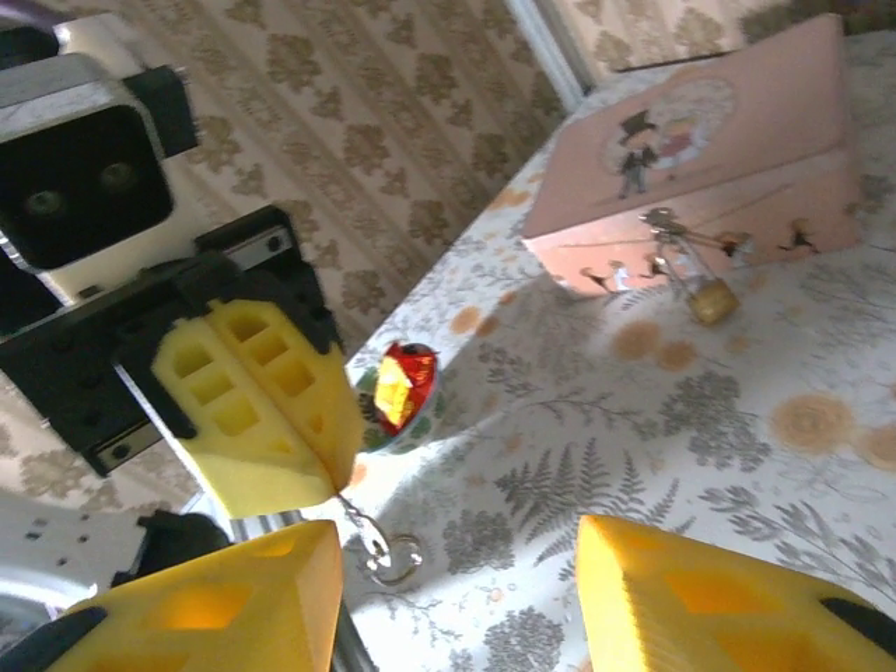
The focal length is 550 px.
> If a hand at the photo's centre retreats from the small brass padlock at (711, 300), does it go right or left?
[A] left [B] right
A
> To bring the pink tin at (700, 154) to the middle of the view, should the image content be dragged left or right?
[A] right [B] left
B
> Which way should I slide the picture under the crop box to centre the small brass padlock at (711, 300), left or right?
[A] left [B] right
A
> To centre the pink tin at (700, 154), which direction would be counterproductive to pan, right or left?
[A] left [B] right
A
